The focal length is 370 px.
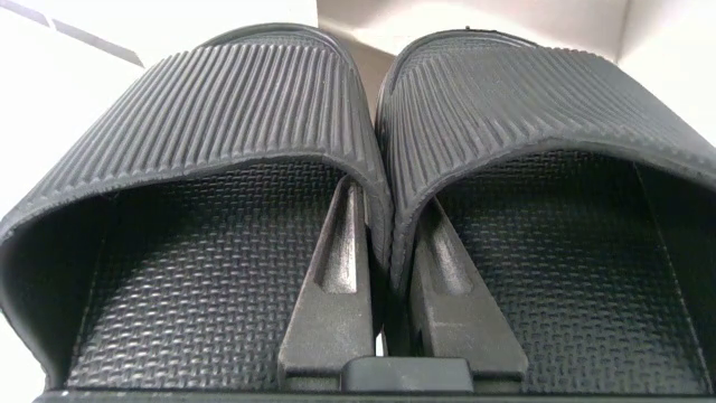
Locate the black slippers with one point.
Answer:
[252,123]

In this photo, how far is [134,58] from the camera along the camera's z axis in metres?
0.73
